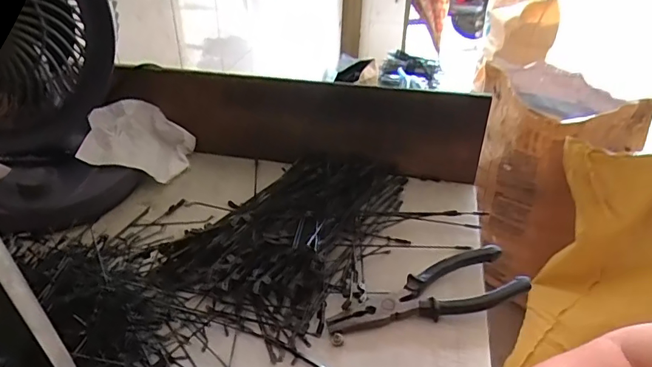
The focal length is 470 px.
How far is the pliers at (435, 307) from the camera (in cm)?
40.9
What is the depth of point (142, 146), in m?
0.53
